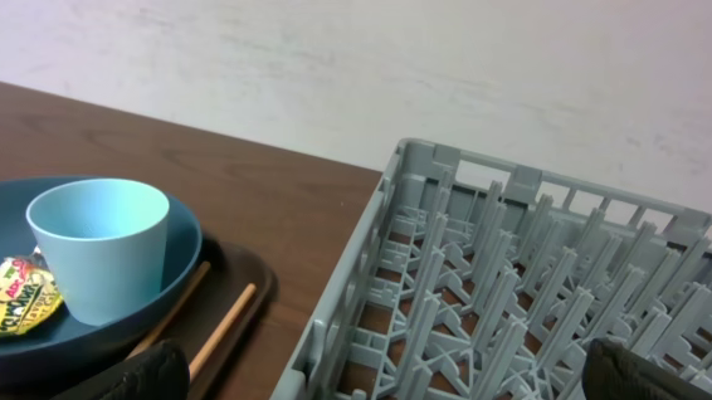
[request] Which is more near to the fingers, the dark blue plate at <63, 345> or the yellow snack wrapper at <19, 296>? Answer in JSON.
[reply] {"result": "dark blue plate"}
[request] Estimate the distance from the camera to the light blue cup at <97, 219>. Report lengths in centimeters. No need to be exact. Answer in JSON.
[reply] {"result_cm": 28}
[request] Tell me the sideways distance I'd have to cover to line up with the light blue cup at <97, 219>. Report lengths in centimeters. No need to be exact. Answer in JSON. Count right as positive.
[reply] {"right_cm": -20}
